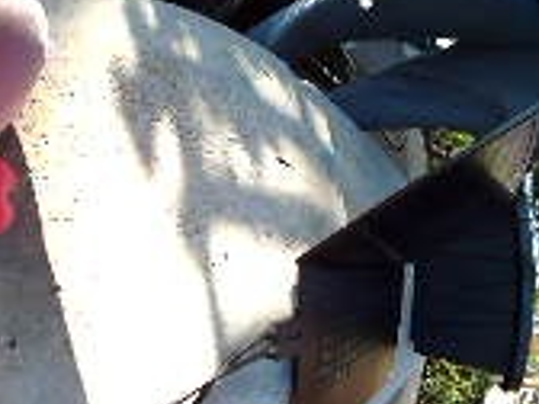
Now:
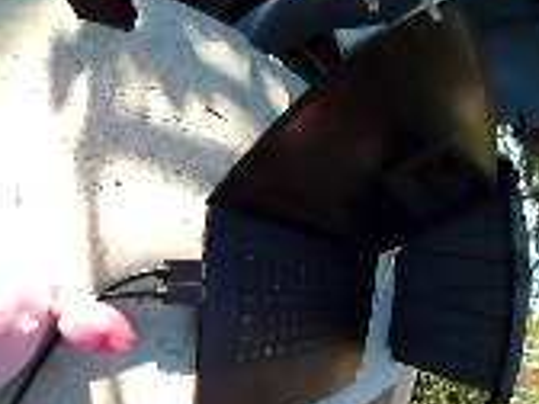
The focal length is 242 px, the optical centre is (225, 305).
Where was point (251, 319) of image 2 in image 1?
[328, 353]
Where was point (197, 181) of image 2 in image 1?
[283, 240]
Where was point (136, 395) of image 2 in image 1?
out of view
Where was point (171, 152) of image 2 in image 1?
[259, 212]
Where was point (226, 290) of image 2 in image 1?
[313, 336]
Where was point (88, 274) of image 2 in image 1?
[214, 349]
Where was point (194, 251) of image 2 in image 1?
[285, 306]
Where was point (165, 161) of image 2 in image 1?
[256, 223]
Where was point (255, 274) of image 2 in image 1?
[329, 315]
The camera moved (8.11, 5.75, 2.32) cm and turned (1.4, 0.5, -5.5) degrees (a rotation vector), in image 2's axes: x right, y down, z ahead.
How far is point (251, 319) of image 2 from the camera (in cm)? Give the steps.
Same point in image 1: (328, 353)
Lens distortion: too large to triangulate
Estimated depth ≈ 23.3 cm
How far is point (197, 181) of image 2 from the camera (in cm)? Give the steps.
Same point in image 1: (283, 240)
Lens distortion: too large to triangulate
Estimated depth ≈ 19.5 cm
